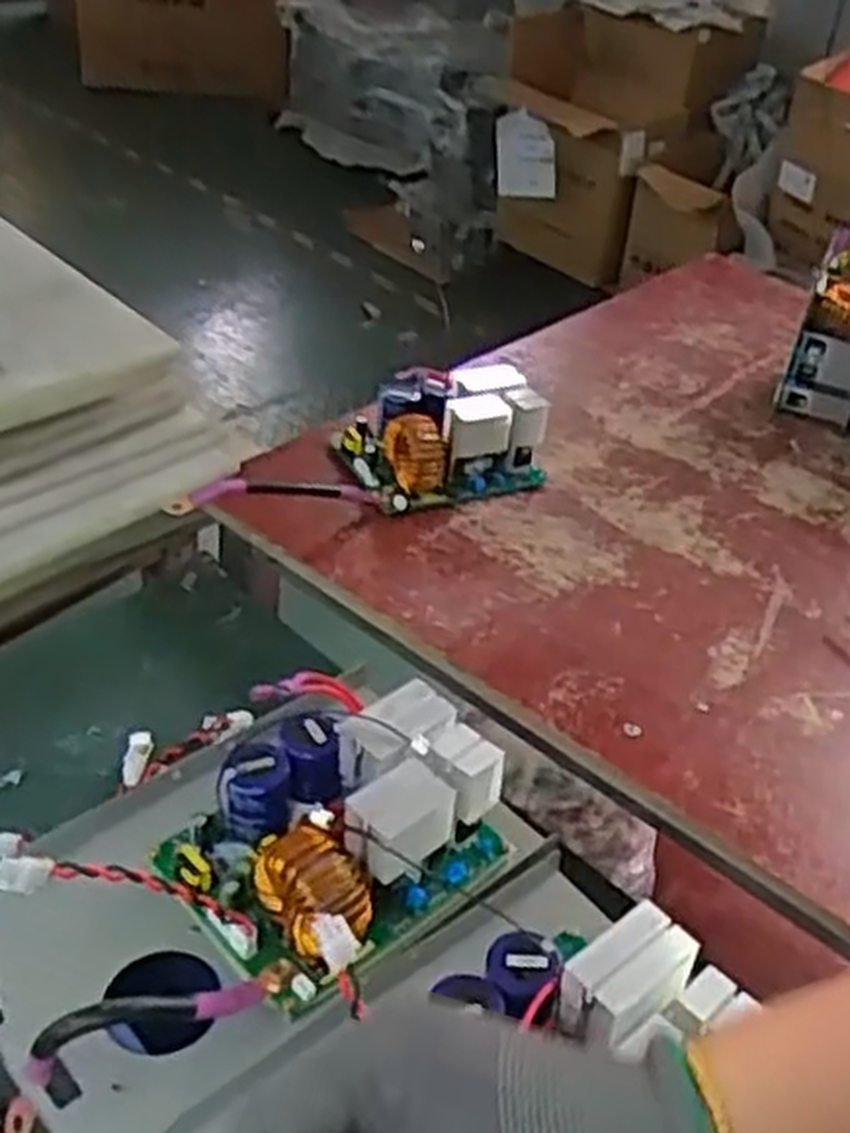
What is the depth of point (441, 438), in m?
0.91
